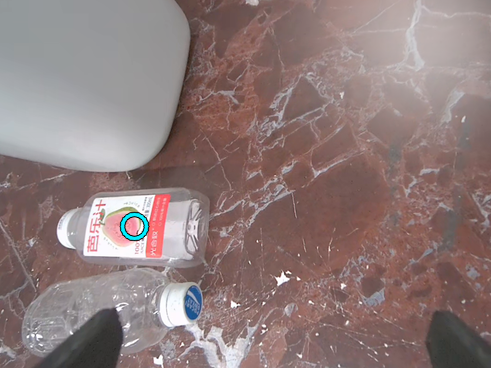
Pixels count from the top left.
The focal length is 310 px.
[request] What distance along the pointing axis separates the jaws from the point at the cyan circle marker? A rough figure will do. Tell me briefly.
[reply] 16 centimetres forward.
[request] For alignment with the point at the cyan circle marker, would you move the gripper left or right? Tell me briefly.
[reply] I'm going with left.
